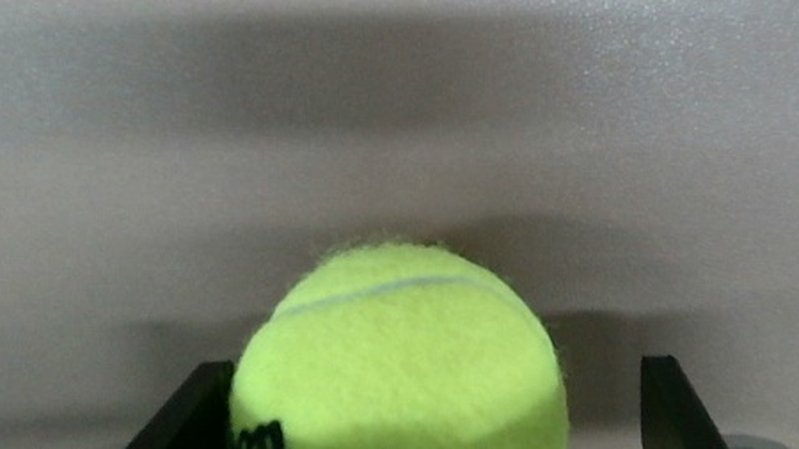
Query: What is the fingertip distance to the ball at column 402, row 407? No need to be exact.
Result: I estimate 5 centimetres.
